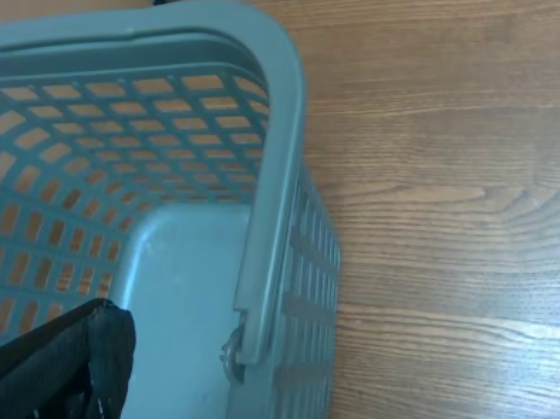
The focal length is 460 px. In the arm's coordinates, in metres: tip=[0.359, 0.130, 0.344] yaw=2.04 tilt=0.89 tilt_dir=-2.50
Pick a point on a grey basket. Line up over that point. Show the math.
Grey basket: pixel (98, 176)
Where the gripper would land: (428, 360)
Error right in the picture ≈ -0.281 m
Error up in the picture ≈ 0.151 m
Picture right, in the arm's axes = (cos(yaw), sin(yaw)) = (cos(2.04), sin(2.04)) = (-0.452, 0.892)
Picture up, in the arm's axes = (-sin(yaw), cos(yaw)) = (-0.892, -0.452)
Move = error right * picture right + error up * picture up = -0.281 * (-0.452, 0.892) + 0.151 * (-0.892, -0.452) = (-0.008, -0.319) m
Target = tip + move = (0.359, 0.130) + (-0.008, -0.319) = (0.351, -0.189) m
Length of the move = sqrt((-0.008)^2 + (-0.319)^2) = 0.319 m
Lined up already (within 0.02 m)? 0.319 >= 0.02, so no
